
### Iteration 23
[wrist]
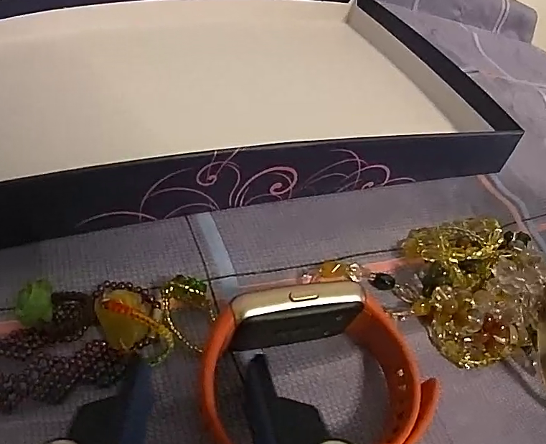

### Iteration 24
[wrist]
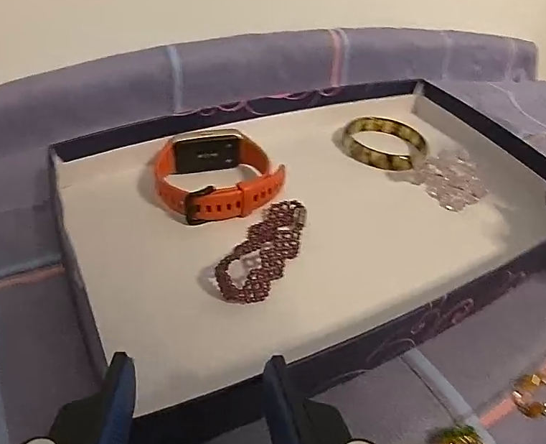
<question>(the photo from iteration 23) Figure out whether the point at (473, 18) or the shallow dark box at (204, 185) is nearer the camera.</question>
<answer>the shallow dark box at (204, 185)</answer>
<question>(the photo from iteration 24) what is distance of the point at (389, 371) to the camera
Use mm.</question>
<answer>around 164 millimetres</answer>
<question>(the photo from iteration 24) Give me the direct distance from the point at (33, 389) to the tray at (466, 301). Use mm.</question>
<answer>around 181 millimetres</answer>
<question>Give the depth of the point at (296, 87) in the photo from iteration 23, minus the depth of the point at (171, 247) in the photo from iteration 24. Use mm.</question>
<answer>34 millimetres</answer>
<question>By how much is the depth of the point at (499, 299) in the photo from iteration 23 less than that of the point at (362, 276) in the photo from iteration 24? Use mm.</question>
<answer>55 millimetres</answer>
